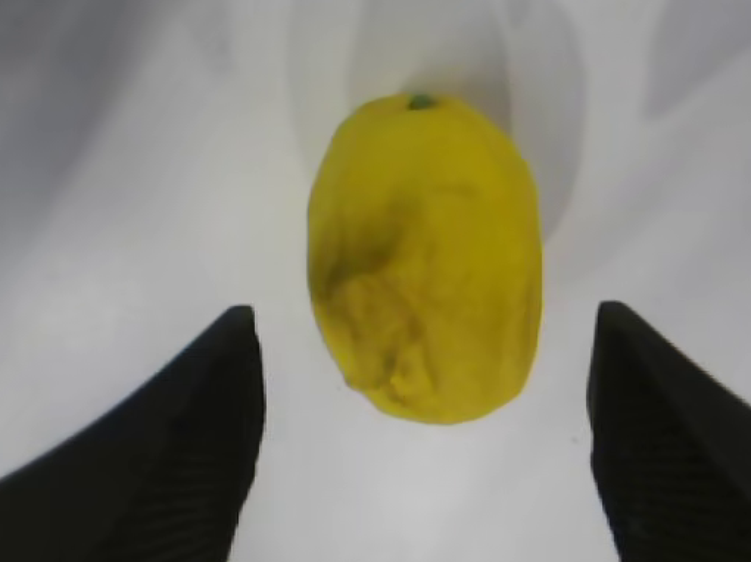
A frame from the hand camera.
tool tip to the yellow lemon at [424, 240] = 0.7 in
